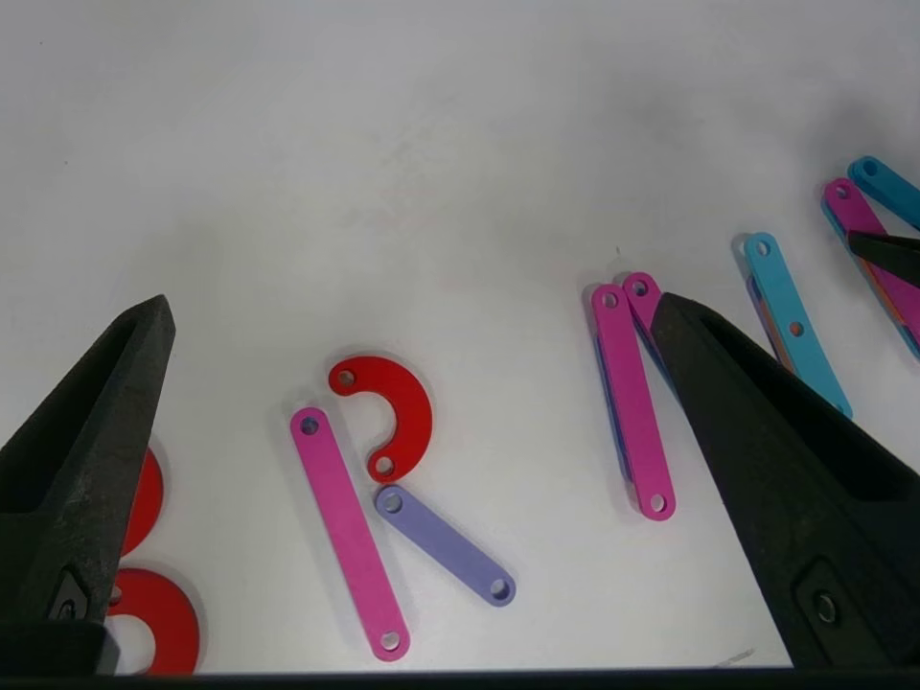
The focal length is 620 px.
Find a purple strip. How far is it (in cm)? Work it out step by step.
Pixel: (446, 543)
Edges: (378, 490), (512, 598)
Size in pixels = sqrt((512 - 378)^2 + (598 - 490)^2) = 172 px
Real size ≈ 9.0 cm
Distance from the camera = focal length * real size / size in pixels = 620 * 9.0 / 172 = 32.4 cm
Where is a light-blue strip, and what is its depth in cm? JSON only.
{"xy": [793, 321], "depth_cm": 35.4}
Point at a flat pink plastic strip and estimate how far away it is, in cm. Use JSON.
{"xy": [349, 531], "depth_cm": 31.0}
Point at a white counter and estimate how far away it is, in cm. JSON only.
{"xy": [241, 144], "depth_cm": 34.9}
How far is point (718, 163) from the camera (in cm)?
37.7
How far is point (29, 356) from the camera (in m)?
0.319
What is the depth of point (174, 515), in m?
0.313
